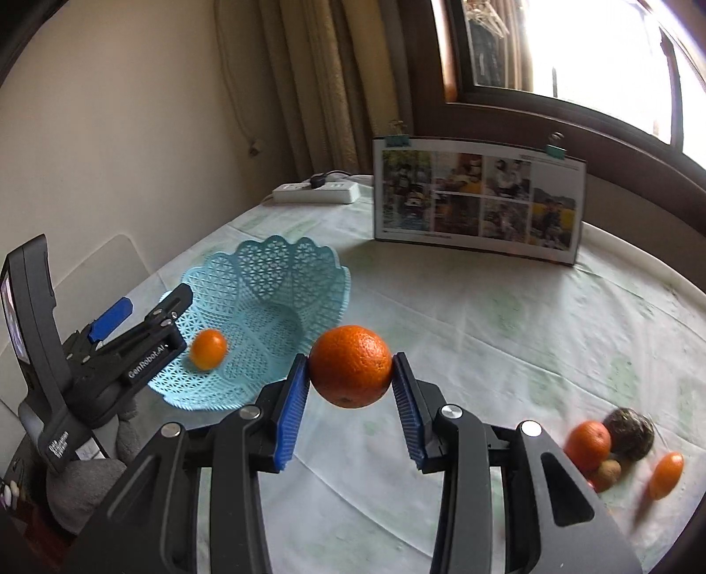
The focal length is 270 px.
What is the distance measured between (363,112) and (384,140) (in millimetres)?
463

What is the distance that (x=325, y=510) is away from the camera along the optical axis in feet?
0.450

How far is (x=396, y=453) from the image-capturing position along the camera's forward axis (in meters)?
0.164

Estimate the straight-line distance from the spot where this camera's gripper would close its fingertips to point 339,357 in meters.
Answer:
0.026

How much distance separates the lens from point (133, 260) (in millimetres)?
577

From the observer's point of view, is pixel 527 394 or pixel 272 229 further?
pixel 272 229

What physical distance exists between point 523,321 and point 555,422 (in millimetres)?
110

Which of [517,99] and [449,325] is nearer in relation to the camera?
[449,325]

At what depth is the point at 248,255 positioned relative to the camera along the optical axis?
31.0 cm

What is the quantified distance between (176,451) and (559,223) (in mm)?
401

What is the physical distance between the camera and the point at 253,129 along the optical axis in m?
0.712

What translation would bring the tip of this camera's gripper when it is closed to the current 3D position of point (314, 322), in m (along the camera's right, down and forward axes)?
(-0.037, -0.007, 0.131)

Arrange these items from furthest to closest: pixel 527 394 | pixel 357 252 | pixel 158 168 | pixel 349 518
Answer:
pixel 158 168 → pixel 357 252 → pixel 527 394 → pixel 349 518

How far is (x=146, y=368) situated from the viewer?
11.3cm

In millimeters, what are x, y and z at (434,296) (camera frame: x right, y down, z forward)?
(87, 6, 275)

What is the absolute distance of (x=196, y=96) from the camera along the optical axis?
0.532m

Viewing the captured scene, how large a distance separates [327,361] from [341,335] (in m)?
0.013

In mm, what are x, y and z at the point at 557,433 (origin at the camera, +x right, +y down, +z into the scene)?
(159, 109, 141)

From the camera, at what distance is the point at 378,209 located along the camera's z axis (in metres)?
0.356

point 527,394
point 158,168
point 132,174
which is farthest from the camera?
point 158,168

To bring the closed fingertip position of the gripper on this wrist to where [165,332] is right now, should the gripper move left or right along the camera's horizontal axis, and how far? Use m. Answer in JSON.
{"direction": "left", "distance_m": 0.105}

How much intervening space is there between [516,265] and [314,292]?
247mm

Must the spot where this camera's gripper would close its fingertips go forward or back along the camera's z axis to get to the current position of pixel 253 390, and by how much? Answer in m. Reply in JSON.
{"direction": "forward", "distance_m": 0.079}

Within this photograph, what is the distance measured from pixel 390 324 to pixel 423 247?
142 mm

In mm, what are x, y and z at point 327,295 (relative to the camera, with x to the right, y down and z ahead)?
(-23, 4, 260)

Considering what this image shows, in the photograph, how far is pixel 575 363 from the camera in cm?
18.0

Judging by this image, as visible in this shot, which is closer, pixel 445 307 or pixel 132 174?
pixel 445 307
